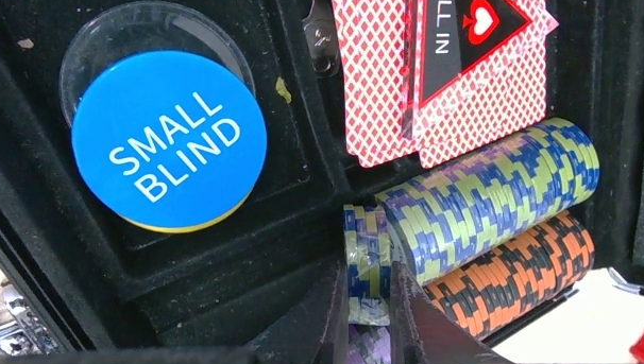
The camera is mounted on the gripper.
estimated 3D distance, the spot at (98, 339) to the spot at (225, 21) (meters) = 0.09
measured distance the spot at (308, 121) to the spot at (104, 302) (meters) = 0.08
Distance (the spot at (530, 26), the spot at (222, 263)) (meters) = 0.14
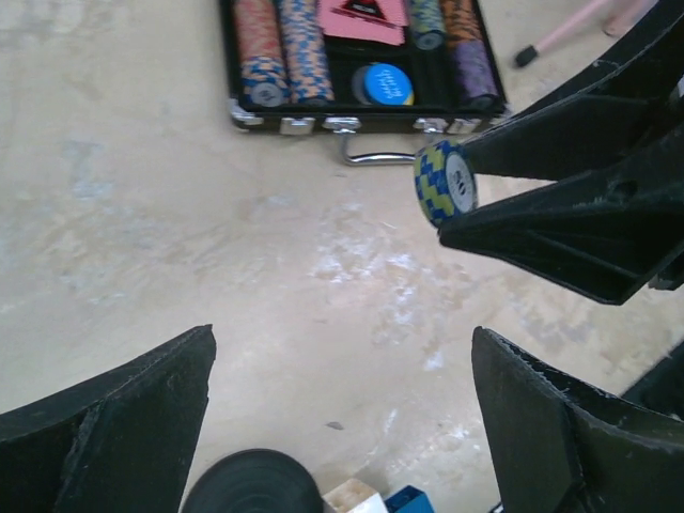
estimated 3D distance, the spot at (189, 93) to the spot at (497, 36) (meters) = 0.39
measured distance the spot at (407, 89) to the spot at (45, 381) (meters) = 0.42
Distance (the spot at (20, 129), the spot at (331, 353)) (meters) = 0.32
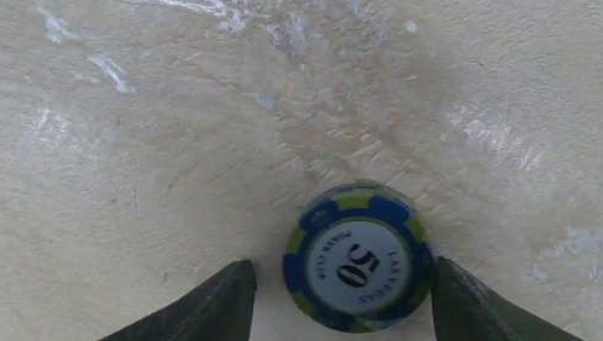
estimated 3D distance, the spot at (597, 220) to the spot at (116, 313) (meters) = 0.14
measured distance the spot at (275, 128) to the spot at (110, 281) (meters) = 0.07
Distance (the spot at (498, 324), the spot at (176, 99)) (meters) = 0.09
